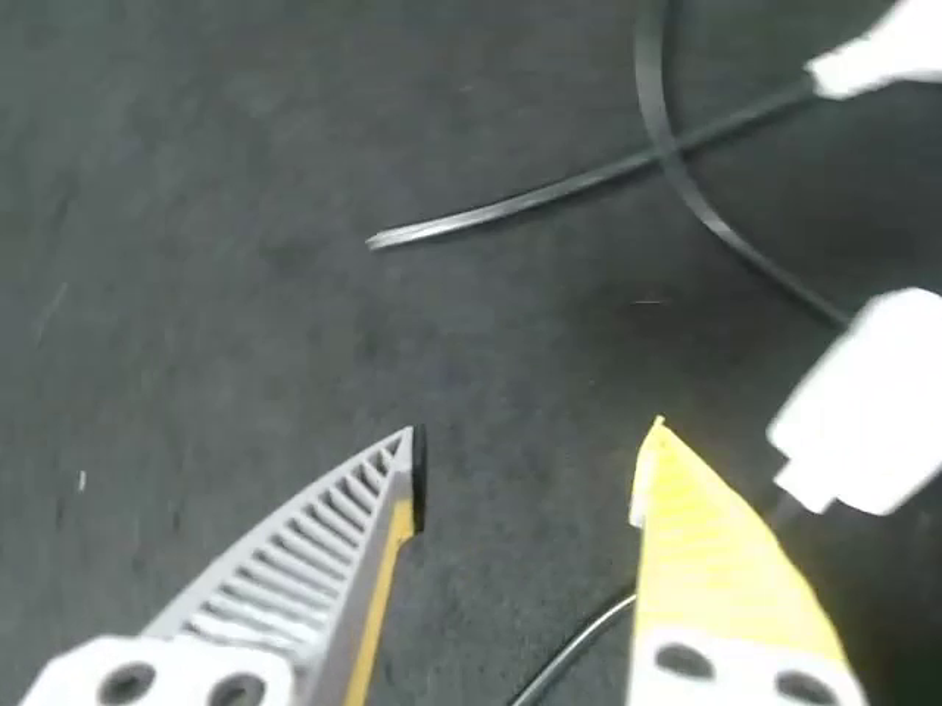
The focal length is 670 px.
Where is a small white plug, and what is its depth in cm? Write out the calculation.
Location: (858, 430)
Edge pixels: (855, 321), (855, 506)
Size in the image = 506 - 321 = 185 px
True size ≈ 4.7 cm
Depth = focal length * true size / size in the image = 670 * 4.7 / 185 = 17.0 cm
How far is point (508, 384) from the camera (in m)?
0.192
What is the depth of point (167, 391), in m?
0.211
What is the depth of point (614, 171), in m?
0.187
